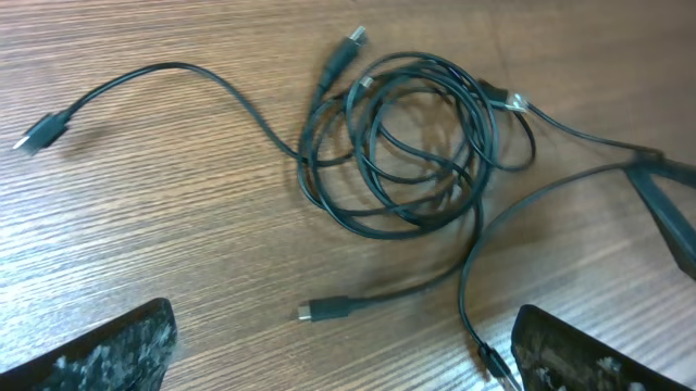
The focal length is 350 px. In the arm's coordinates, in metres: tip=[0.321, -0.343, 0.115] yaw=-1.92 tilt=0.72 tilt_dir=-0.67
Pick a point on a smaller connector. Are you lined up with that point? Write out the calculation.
Smaller connector: at (49, 128)
Going straight down, the gripper lands at: (291, 295)
Offset right in the image ~ -0.129 m
Offset up in the image ~ 0.084 m
Image right, in the arm's axes = (cos(yaw), sin(yaw)) = (cos(-1.92), sin(-1.92)) = (-0.342, -0.940)
Image up, in the arm's axes = (-sin(yaw), cos(yaw)) = (0.940, -0.342)
Move = offset right * image right + offset up * image up = -0.129 * (-0.342, -0.940) + 0.084 * (0.940, -0.342) = (0.123, 0.093) m
Target = tip + move = (0.321, -0.343) + (0.123, 0.093) = (0.444, -0.250) m
Length of the move = sqrt(0.123**2 + 0.093**2) = 0.154 m
Lined up (within 0.02 m)? 0.154 >= 0.02, so no
